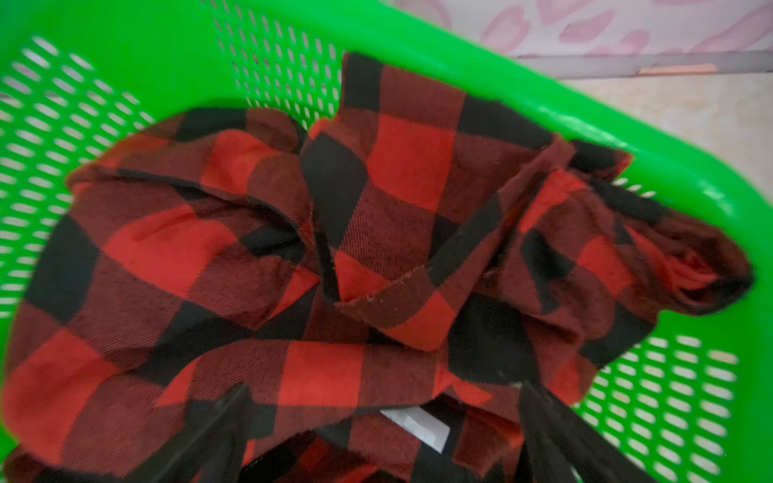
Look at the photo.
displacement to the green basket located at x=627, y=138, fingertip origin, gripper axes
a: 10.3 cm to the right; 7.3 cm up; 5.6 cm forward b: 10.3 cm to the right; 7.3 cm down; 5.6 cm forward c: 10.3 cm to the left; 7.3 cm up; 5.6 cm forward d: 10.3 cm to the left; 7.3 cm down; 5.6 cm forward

a: 10.3 cm to the right; 7.3 cm up; 5.6 cm forward

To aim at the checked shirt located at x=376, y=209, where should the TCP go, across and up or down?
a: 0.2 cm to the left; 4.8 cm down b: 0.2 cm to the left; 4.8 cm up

b: 0.2 cm to the left; 4.8 cm up

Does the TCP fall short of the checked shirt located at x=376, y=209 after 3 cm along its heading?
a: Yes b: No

a: Yes

